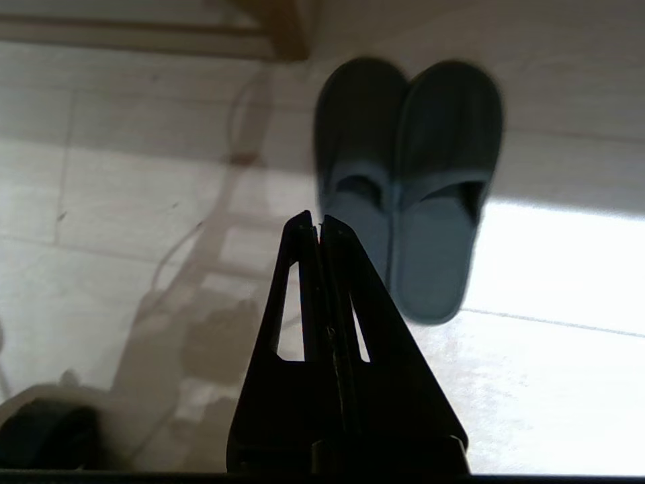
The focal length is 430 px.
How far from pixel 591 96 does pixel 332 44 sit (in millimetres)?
272

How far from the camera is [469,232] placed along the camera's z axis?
0.455 meters

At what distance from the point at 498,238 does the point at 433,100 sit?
0.159 metres

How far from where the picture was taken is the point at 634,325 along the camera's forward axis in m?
0.462

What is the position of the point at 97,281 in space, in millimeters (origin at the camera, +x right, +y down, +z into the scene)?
(-276, 48, 508)

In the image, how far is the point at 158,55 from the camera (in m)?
0.498

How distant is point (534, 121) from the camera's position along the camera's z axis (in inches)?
18.37

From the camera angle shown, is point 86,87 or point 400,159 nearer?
point 400,159

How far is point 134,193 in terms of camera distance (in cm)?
50.3

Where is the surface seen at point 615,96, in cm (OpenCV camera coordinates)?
(29.3, -14.6, 45.9)

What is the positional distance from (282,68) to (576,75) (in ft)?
1.002

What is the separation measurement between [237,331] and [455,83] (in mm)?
351

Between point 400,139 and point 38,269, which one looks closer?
point 400,139

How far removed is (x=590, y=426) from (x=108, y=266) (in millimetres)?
561

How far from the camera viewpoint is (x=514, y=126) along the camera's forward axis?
18.45 inches

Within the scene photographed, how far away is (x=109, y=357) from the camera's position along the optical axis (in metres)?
0.508

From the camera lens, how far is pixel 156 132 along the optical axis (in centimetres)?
49.9

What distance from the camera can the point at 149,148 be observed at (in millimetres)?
500

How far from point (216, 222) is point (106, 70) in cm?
23.2

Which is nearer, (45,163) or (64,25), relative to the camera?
(64,25)

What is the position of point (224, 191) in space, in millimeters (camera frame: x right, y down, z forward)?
(-114, -58, 494)
